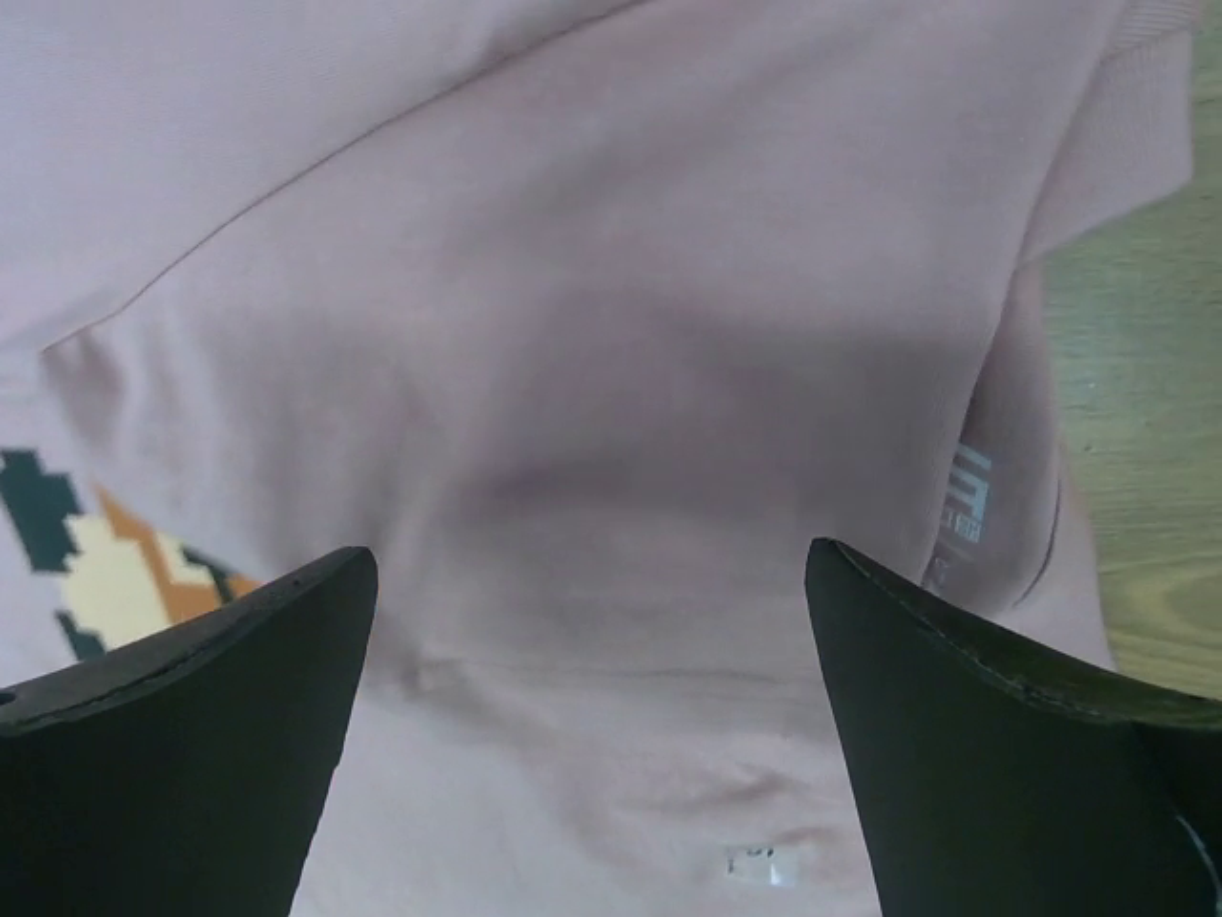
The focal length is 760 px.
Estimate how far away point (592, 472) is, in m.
0.172
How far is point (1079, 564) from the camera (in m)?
0.158
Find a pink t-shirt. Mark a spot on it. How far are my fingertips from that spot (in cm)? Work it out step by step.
Where the fingertips would meet: at (588, 561), depth ≈ 14.9 cm
Pink t-shirt: at (629, 383), depth ≈ 16.1 cm
Ahead = object depth - fingertip depth = 16.1 - 14.9 = 1.2 cm
Right of the fingertips ≈ 0.8 cm
Down from the fingertips ≈ -3.6 cm
Total distance = sqrt(ahead^2 + right^2 + down^2) = sqrt(1.2^2 + 0.8^2 + (-3.6)^2) = 3.9 cm
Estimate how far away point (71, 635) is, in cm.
23.3
